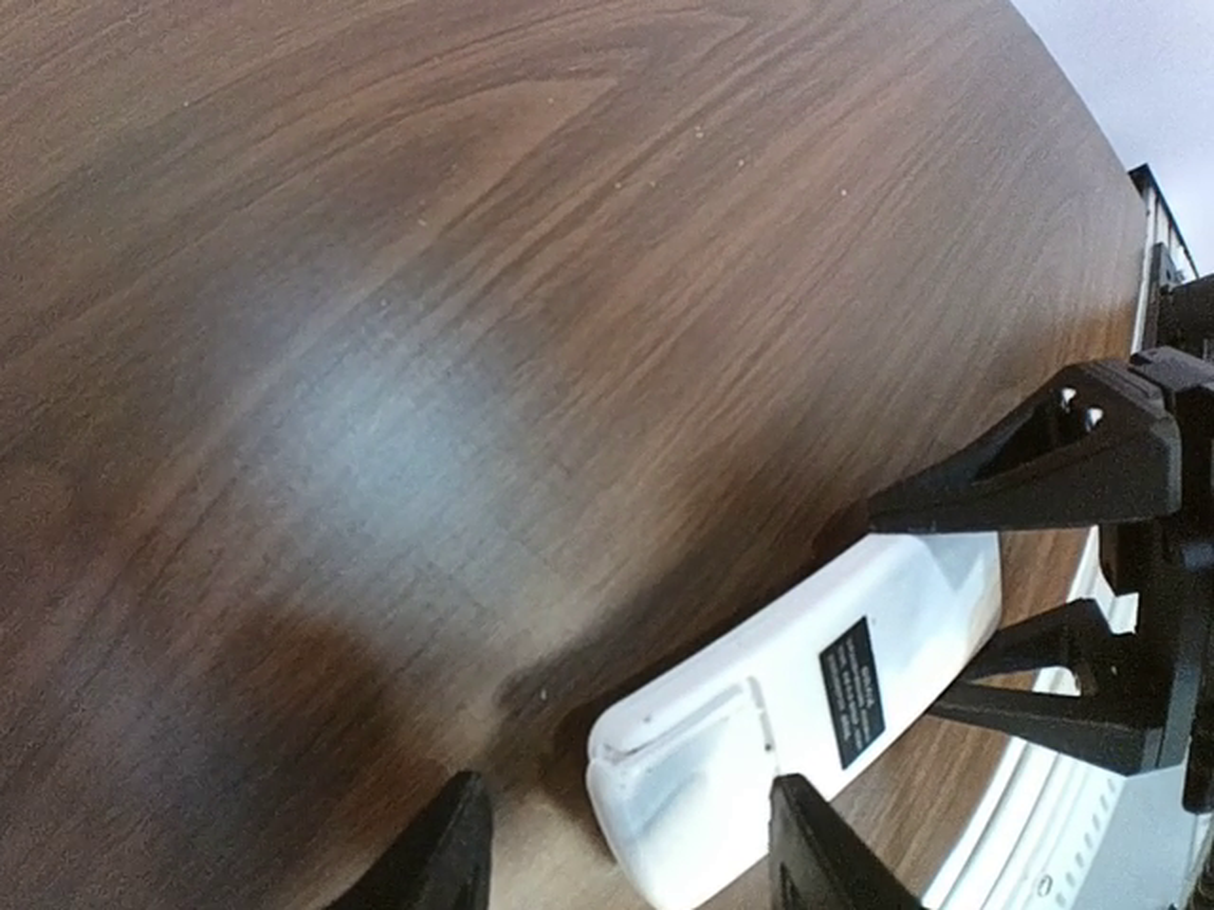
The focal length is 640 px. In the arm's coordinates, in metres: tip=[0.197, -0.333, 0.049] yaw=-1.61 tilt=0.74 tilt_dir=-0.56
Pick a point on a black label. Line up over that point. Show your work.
Black label: at (848, 668)
Going straight down, the gripper lands at: (590, 778)
Error right in the image ≈ 0.062 m
Error up in the image ≈ 0.017 m
Image right, in the arm's axes = (cos(yaw), sin(yaw)) = (cos(-1.61), sin(-1.61)) = (-0.039, -0.999)
Image up, in the arm's axes = (-sin(yaw), cos(yaw)) = (0.999, -0.039)
Move = error right · image right + error up · image up = 0.062 · (-0.039, -0.999) + 0.017 · (0.999, -0.039) = (0.015, -0.063) m
New position = tip + move = (0.197, -0.333) + (0.015, -0.063) = (0.212, -0.396) m
Distance to move = √(0.015² + (-0.063)²) = 0.065 m
Lined up before the move (within 0.02 m)? 0.065 ≥ 0.02, so no
